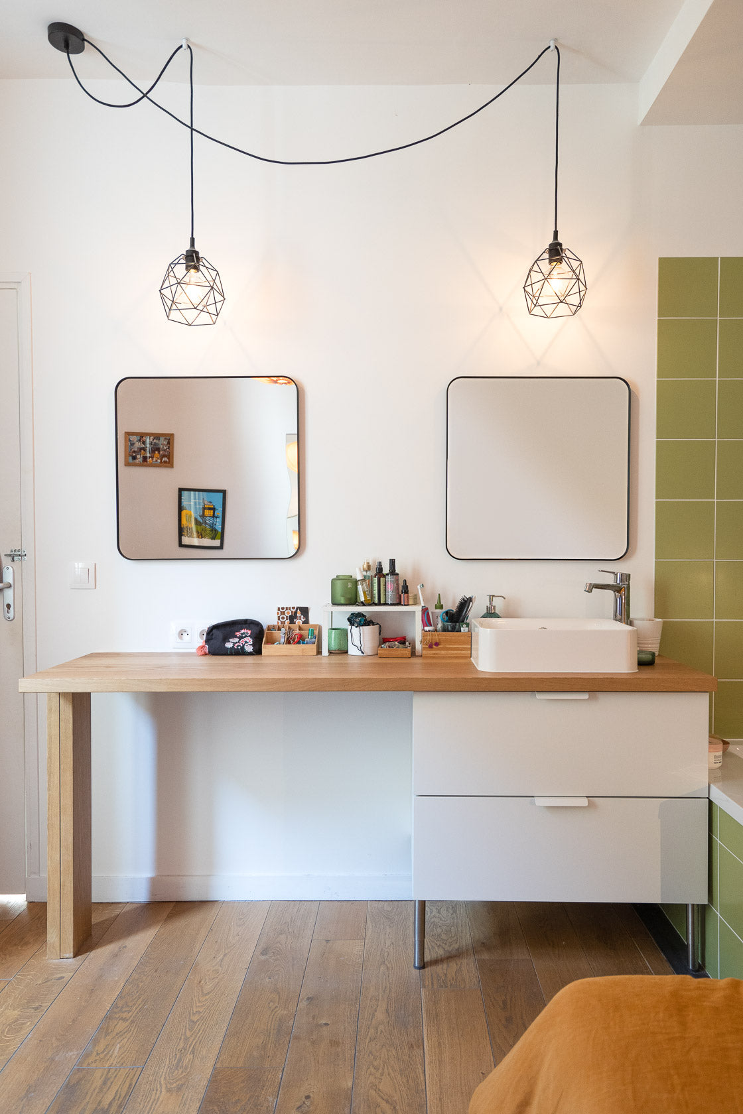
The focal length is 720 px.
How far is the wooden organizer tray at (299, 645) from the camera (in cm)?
237.5
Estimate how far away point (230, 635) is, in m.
2.373
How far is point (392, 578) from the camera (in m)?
2.379
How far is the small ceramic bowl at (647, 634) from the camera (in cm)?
228.9
